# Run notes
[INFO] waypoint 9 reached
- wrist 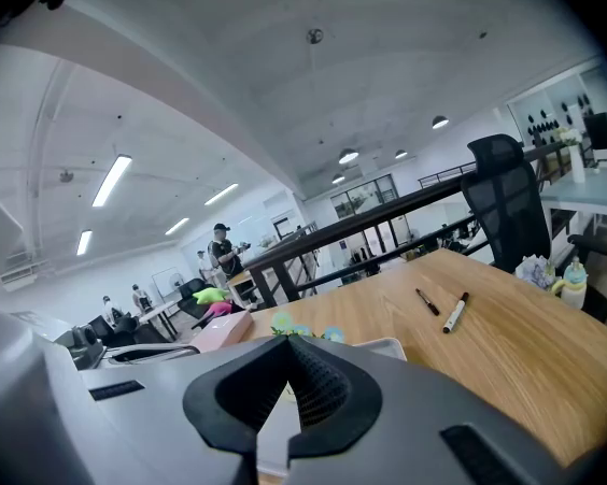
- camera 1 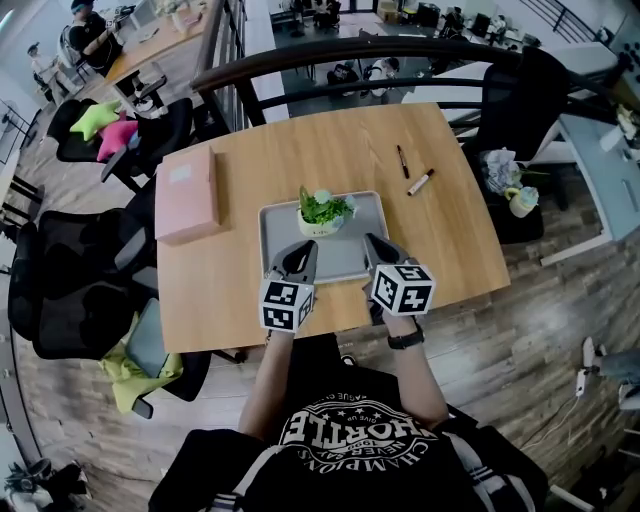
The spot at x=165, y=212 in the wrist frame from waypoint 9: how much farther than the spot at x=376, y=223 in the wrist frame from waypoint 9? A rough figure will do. 3.9 m
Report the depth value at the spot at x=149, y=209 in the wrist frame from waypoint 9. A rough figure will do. 3.9 m
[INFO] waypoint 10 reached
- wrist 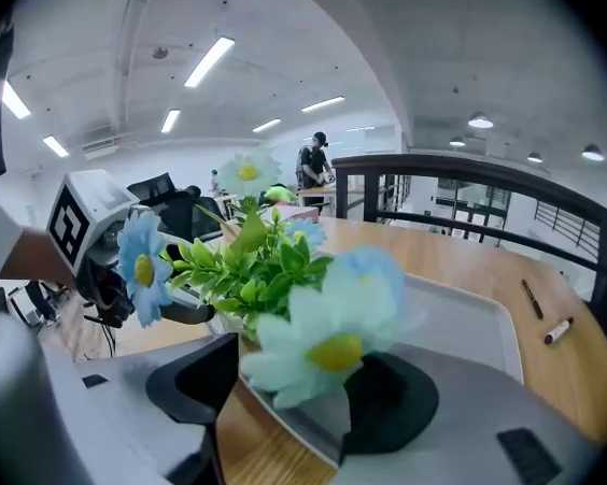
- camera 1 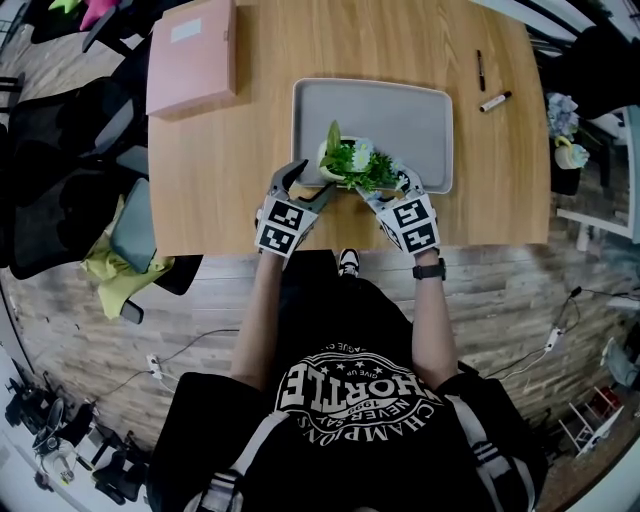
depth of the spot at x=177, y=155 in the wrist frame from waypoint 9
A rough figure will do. 2.8 m
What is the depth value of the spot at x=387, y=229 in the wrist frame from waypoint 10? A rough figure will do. 0.6 m
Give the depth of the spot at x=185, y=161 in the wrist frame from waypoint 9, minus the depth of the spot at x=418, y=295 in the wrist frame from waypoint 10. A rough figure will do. 2.9 m
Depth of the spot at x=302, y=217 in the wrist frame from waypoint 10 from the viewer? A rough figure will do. 0.6 m
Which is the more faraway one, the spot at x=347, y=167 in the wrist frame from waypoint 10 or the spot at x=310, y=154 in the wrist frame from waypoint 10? the spot at x=310, y=154 in the wrist frame from waypoint 10
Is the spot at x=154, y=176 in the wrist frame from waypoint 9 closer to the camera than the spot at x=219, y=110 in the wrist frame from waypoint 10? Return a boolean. true
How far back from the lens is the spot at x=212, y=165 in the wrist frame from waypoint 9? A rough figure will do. 3.9 m
